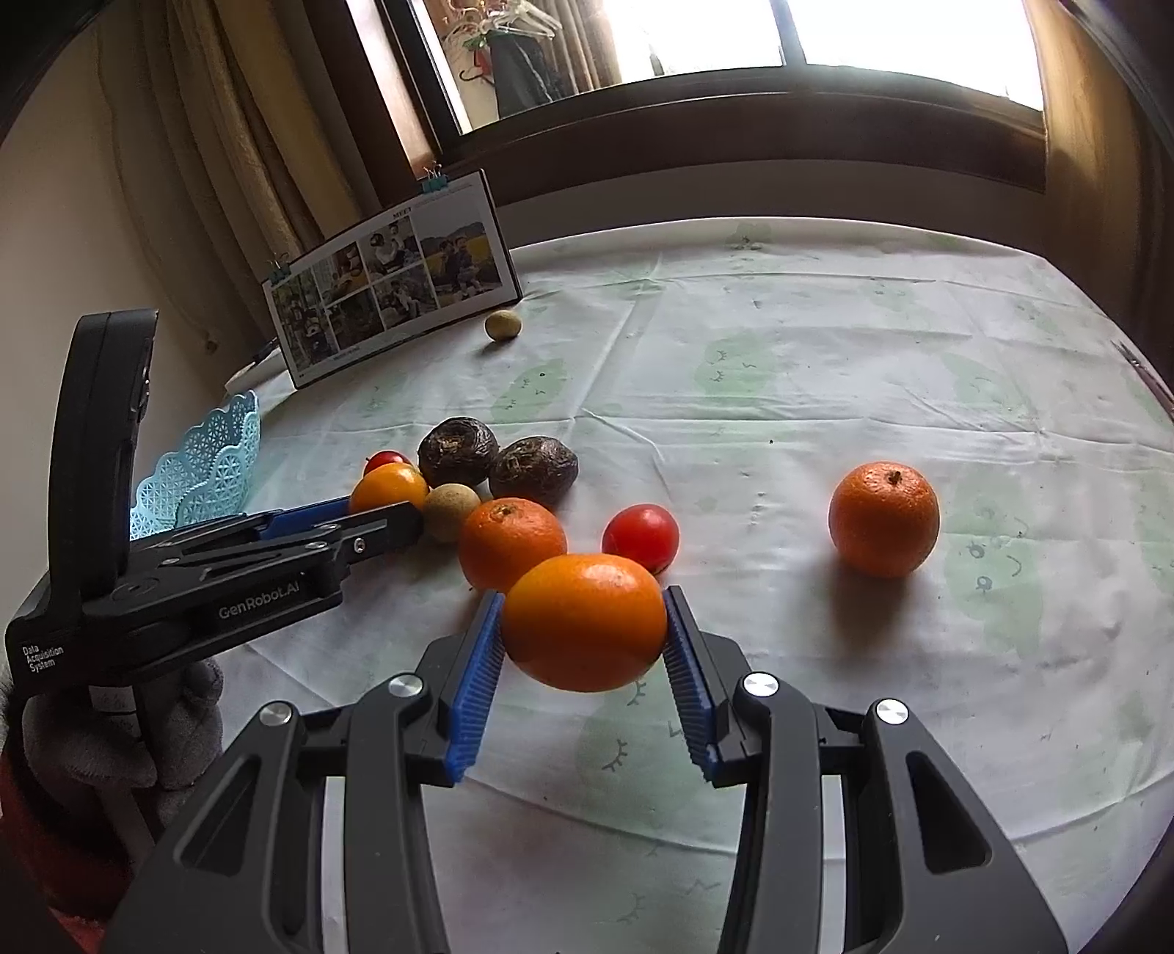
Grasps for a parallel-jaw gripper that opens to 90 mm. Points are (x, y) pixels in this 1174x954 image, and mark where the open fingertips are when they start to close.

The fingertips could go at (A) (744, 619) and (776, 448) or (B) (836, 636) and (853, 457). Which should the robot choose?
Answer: B

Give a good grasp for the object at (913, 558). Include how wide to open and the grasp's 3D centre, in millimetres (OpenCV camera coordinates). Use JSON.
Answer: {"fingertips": [[801, 509], [955, 569]], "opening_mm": 62, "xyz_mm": [101, 19, 129]}

